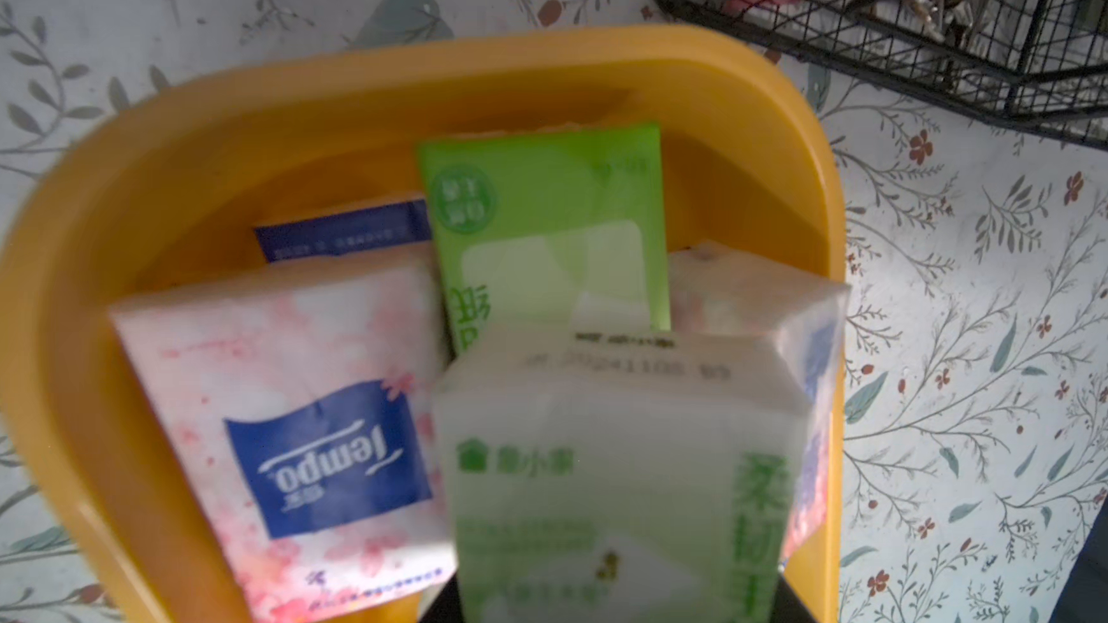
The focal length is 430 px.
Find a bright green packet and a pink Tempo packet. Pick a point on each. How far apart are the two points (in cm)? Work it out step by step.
Bright green packet: pixel (546, 222), depth ≈ 8.7 cm
Pink Tempo packet: pixel (295, 441), depth ≈ 8.2 cm
Offset across the image ≈ 6.2 cm
Depth offset = 8.7 - 8.2 = 0.5 cm
Total distance = sqrt(offset across the image^2 + depth offset^2) = sqrt(6.2^2 + 0.5^2) = 6.2 cm
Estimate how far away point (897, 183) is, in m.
0.197
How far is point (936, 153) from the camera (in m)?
0.201
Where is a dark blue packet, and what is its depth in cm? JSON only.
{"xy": [341, 232], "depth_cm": 10.1}
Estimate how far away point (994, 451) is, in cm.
28.3
